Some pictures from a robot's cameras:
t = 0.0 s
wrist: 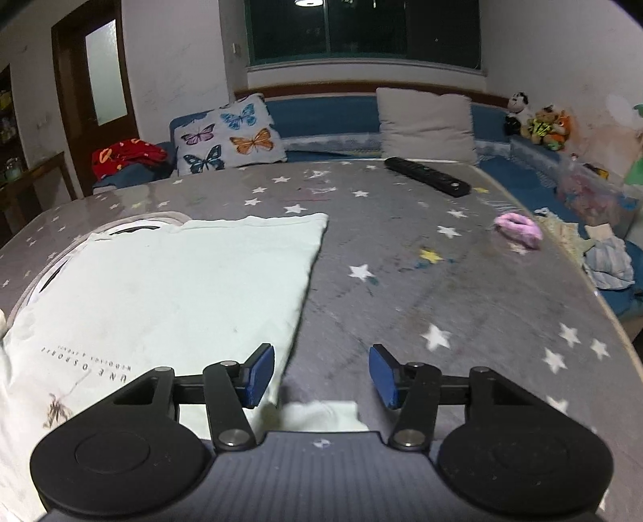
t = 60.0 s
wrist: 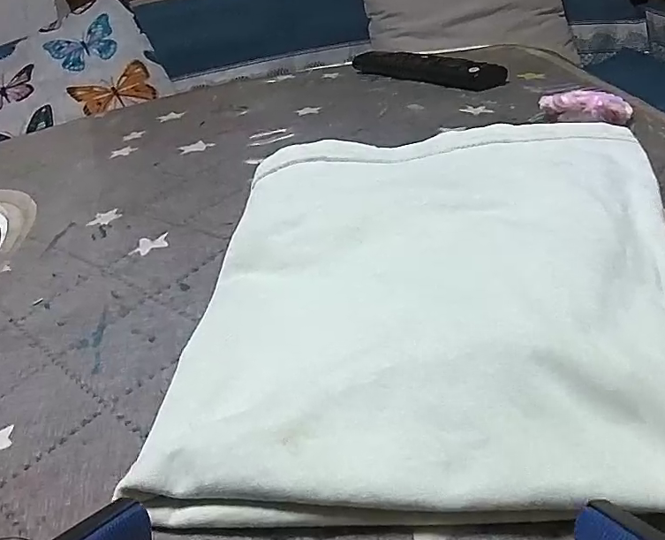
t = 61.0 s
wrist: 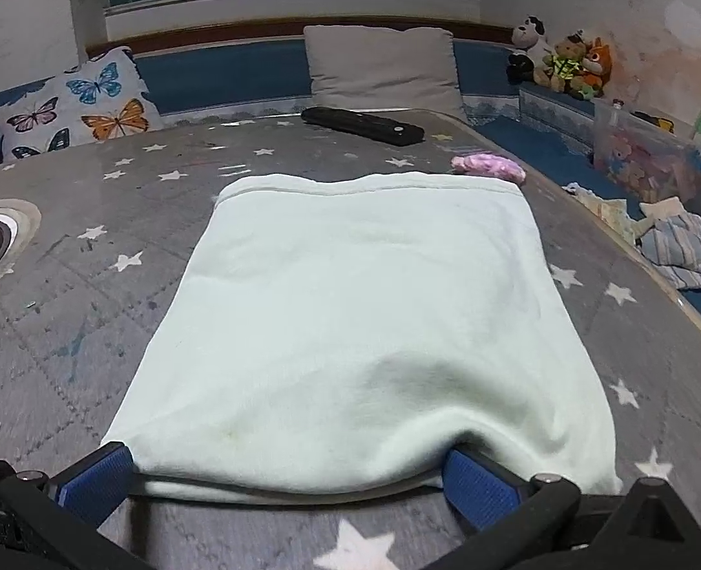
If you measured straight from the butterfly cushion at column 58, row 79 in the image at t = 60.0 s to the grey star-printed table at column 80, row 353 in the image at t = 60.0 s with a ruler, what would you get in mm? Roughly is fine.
1627 mm
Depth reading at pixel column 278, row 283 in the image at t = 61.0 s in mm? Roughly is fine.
It's roughly 190 mm from the lens.
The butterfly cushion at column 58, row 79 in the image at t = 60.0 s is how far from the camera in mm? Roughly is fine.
1645 mm from the camera.
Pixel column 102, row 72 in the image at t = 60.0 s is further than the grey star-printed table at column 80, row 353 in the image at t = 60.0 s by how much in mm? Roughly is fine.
Roughly 1402 mm farther from the camera.
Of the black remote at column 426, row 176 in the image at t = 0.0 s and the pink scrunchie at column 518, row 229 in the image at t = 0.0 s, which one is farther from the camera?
That would be the black remote.
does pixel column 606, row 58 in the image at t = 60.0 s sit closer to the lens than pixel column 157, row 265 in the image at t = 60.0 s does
No
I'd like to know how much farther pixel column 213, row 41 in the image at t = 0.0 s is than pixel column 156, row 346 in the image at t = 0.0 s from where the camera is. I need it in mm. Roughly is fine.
That's about 1196 mm.
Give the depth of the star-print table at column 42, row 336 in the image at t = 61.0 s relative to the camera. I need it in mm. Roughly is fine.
I'd say 215 mm.
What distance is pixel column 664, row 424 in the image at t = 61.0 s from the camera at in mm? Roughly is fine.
It's roughly 173 mm from the lens.
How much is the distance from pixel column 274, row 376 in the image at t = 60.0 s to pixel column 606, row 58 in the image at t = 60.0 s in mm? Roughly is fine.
roughly 1958 mm
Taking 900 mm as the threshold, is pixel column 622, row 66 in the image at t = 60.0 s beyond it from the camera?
Yes
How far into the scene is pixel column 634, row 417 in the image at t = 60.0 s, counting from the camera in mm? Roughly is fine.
Depth: 157 mm.
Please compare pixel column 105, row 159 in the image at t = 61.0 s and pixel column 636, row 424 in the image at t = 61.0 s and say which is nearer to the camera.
Pixel column 636, row 424 in the image at t = 61.0 s is in front.
